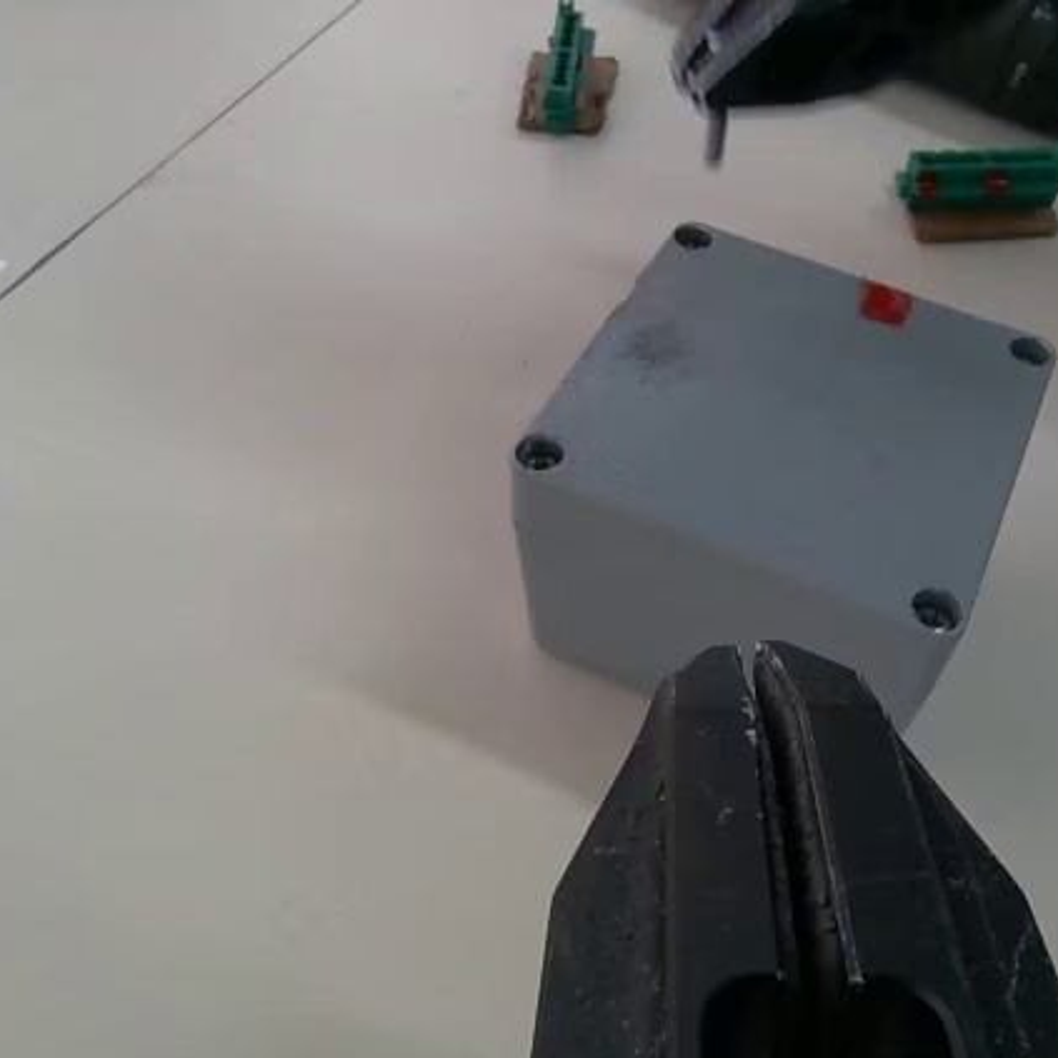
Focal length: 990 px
How far off is the lid from whoever took this picture (centimetres)? A rough figure will do. Answer in a sentence.
=> The depth is 17 centimetres.
Tell me if the lid would slide into a 3.9 centimetres opening without touching the sides.
=> no
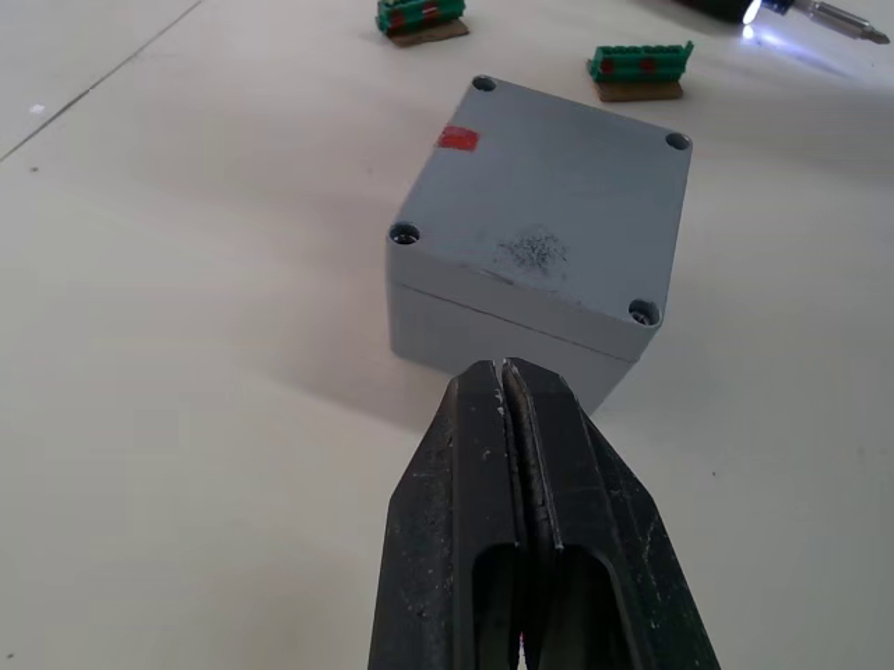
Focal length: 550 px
How far off is the lid from whoever took this picture (centimetres)? A rough figure will do. Answer in a sentence.
=> The depth is 14 centimetres.
